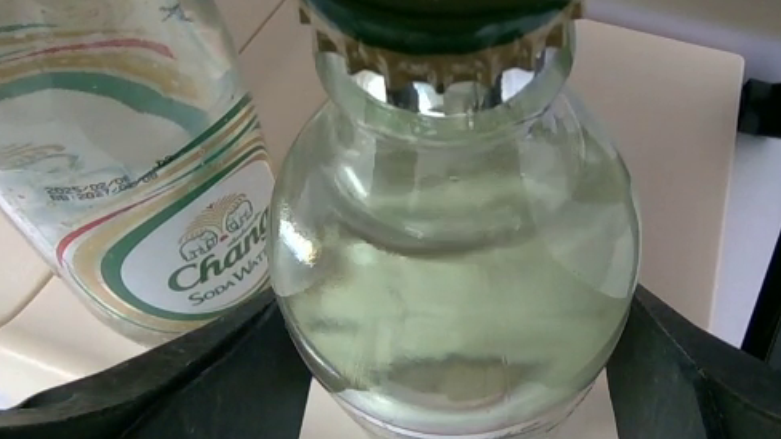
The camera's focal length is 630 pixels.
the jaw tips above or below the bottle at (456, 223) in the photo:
below
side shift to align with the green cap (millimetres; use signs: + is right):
-3
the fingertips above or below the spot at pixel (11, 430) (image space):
above
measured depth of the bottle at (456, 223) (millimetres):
86
